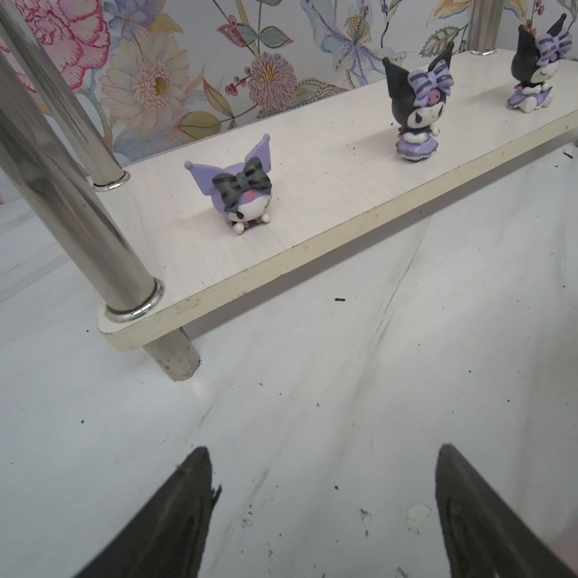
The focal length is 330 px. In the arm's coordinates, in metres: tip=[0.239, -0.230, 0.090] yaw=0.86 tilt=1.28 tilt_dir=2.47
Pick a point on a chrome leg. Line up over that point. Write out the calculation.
Chrome leg: pixel (173, 352)
Spot straight below the gripper: (340, 535)
Gap right in the picture ≈ -0.099 m
Gap up in the picture ≈ 0.085 m
Picture right, in the arm's axes = (cos(yaw), sin(yaw)) = (cos(0.86), sin(0.86)) = (0.652, 0.758)
Picture up, in the arm's axes = (-sin(yaw), cos(yaw)) = (-0.758, 0.652)
Move = gap right · picture right + gap up · picture up = -0.099 · (0.652, 0.758) + 0.085 · (-0.758, 0.652) = (-0.129, -0.020) m
New position = tip + move = (0.239, -0.230) + (-0.129, -0.020) = (0.110, -0.250) m
Length of the move = √((-0.129)² + (-0.020)²) = 0.131 m
Already lined up (within 0.02 m)? 0.131 ≥ 0.02, so no
